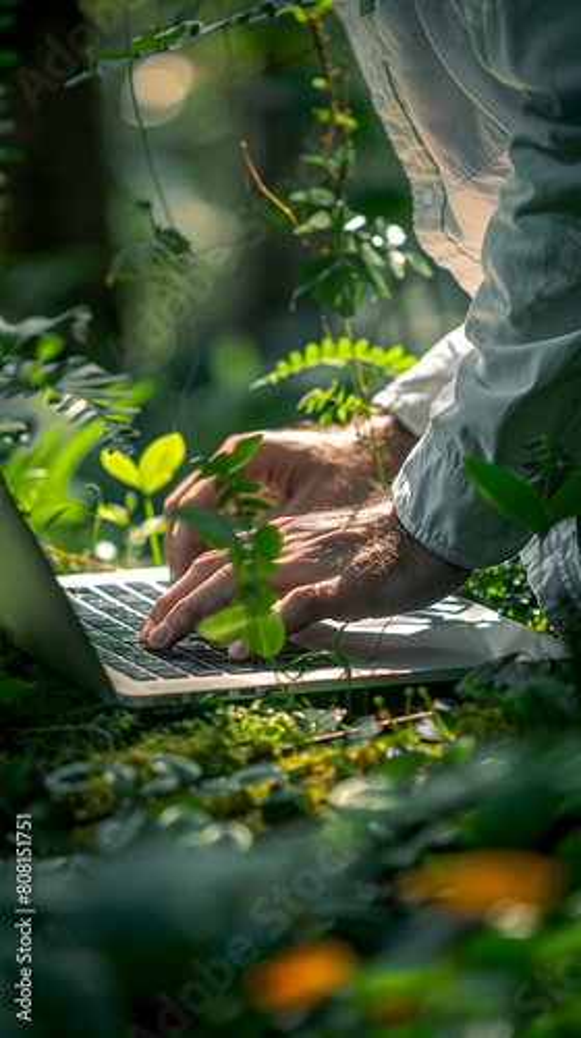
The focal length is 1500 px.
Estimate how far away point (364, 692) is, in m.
0.74
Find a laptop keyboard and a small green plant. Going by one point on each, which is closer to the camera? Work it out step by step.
Laptop keyboard: at (133, 657), depth ~ 80.7 cm
Small green plant: at (241, 553), depth ~ 66.4 cm
Compare the depths: 66.4 < 80.7
Closer: small green plant
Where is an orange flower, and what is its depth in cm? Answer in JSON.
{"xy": [486, 881], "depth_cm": 47.1}
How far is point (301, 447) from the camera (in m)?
1.08
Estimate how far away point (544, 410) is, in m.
0.77
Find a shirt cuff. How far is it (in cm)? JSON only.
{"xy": [443, 513], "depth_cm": 78.9}
